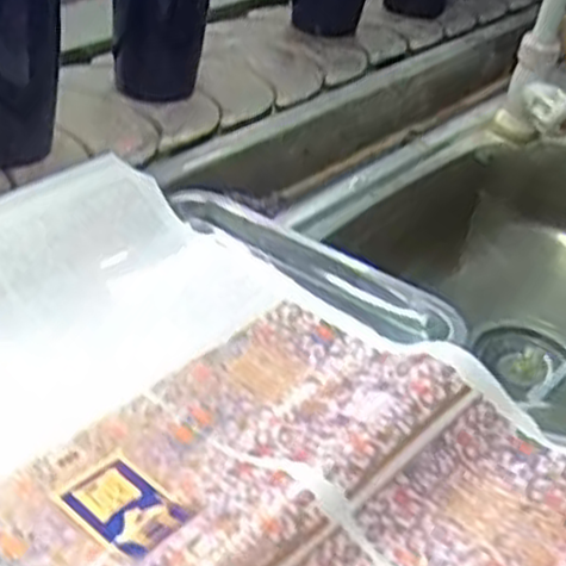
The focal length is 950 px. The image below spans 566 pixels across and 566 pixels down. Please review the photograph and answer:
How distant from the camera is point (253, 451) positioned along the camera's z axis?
511 millimetres

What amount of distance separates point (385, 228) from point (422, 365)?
0.436 m

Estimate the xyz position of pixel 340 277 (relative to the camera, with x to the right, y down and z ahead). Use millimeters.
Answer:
(39, -4, 647)

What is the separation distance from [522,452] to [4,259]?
34.1 cm

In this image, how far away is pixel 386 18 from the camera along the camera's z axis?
1142 millimetres

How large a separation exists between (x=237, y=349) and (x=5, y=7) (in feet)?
1.013

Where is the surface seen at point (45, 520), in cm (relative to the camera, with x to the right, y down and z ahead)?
(-11.6, 11.6, 46.0)

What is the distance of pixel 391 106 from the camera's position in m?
0.931

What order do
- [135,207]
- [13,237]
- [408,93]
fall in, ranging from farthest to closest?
[408,93]
[135,207]
[13,237]

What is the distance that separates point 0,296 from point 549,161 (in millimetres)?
583

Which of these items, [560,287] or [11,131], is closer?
[11,131]

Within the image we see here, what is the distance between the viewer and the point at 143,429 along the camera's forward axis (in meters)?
0.517

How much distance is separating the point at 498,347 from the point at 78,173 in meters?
0.358

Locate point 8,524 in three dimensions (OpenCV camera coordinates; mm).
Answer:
(-133, 118, 455)

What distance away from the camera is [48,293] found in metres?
0.621

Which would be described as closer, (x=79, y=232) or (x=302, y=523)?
(x=302, y=523)

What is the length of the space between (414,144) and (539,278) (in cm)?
18.2

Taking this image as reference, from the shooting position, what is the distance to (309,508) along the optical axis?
46.4 centimetres

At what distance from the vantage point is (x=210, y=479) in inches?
19.35

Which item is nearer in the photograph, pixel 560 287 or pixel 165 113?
pixel 165 113

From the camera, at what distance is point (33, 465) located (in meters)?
0.487

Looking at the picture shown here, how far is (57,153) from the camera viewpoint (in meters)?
0.758

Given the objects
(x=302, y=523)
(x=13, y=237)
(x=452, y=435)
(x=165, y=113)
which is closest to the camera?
(x=302, y=523)
